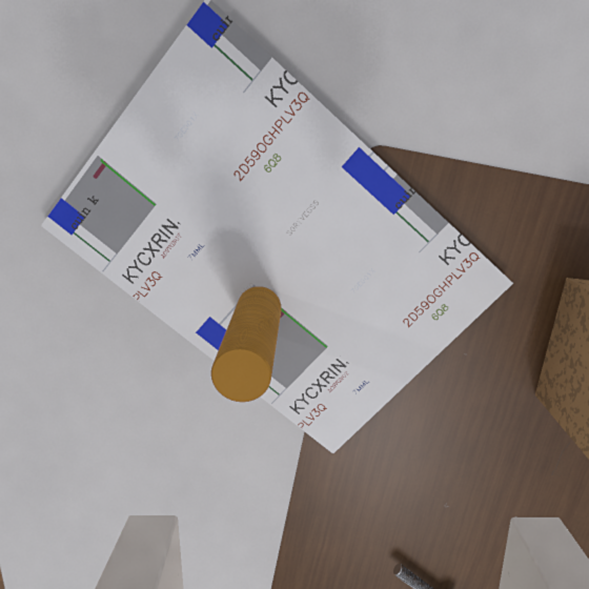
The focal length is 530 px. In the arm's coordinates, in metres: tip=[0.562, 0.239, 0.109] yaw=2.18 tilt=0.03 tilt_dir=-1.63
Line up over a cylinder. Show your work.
Cylinder: at (248, 346)
Going straight down, the gripper lands at: (321, 286)
Error right in the picture ≈ -0.030 m
Error up in the picture ≈ -0.001 m
Picture right, in the arm's axes = (cos(yaw), sin(yaw)) = (cos(2.18), sin(2.18)) = (-0.572, 0.820)
Picture up, in the arm's axes = (-sin(yaw), cos(yaw)) = (-0.820, -0.572)
Move = error right × picture right + error up × picture up = -0.030 × (-0.572, 0.820) + (-0.001) × (-0.820, -0.572) = (0.018, -0.024) m
Target = tip + move = (0.562, 0.239) + (0.018, -0.024) = (0.580, 0.215) m
Length of the move = √(0.018² + (-0.024)²) = 0.030 m
Lined up before moving (within 0.02 m)? 0.030 ≥ 0.02, so no
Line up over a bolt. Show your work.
Bolt: at (410, 577)
Going straight down, the gripper lands at: (321, 286)
Error right in the picture ≈ 0.062 m
Error up in the picture ≈ -0.192 m
Picture right, in the arm's axes = (cos(yaw), sin(yaw)) = (cos(2.18), sin(2.18)) = (-0.572, 0.820)
Picture up, in the arm's axes = (-sin(yaw), cos(yaw)) = (-0.820, -0.572)
Move = error right × picture right + error up × picture up = 0.062 × (-0.572, 0.820) + (-0.192) × (-0.820, -0.572) = (0.122, 0.161) m
Target = tip + move = (0.562, 0.239) + (0.122, 0.161) = (0.684, 0.400) m
Length of the move = √(0.122² + 0.161²) = 0.202 m
Lined up before moving (within 0.02 m)? 0.202 ≥ 0.02, so no
